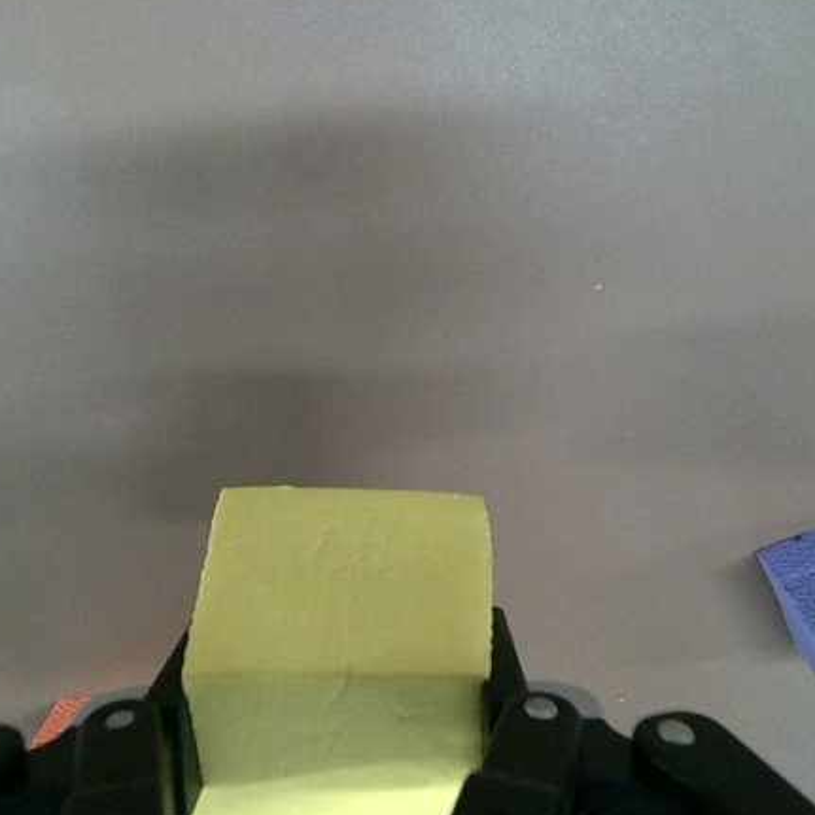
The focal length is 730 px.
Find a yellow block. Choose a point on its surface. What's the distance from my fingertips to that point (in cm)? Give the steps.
Where the fingertips would meet: pixel (349, 638), depth ~ 16.4 cm
Yellow block: pixel (337, 662), depth ~ 11.9 cm
Ahead = object depth - fingertip depth = 11.9 - 16.4 = -4.5 cm
Right of the fingertips ~ 0.1 cm
Down from the fingertips ~ -1.2 cm
Straight-line distance = sqrt(ahead**2 + right**2 + down**2) = sqrt((-4.5)**2 + 0.1**2 + (-1.2)**2) = 4.7 cm
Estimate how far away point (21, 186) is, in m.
0.295
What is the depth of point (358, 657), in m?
0.119
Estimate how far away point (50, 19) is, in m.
0.272
